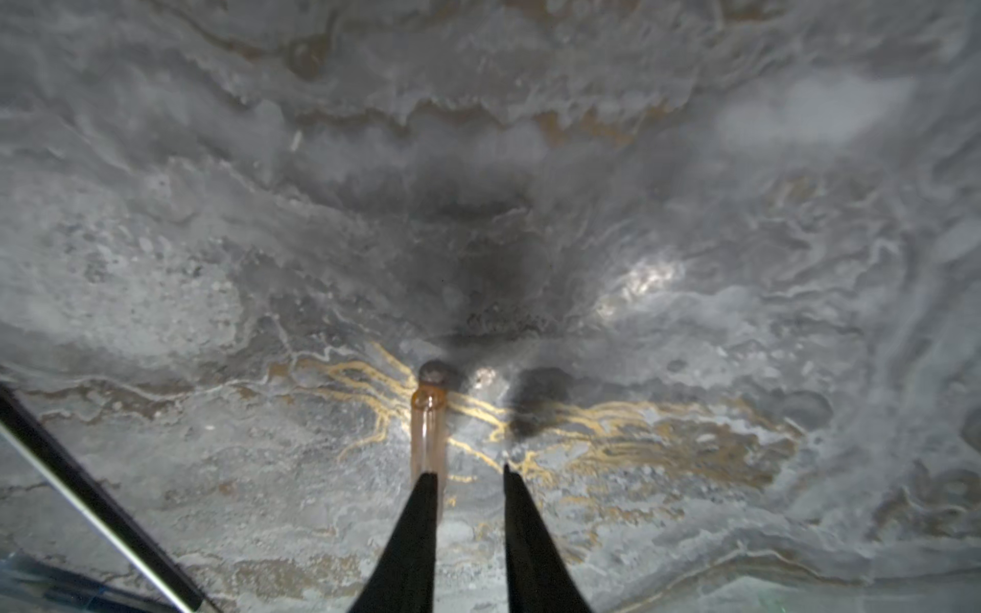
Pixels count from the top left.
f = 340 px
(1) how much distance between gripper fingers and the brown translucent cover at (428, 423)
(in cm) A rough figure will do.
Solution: 2
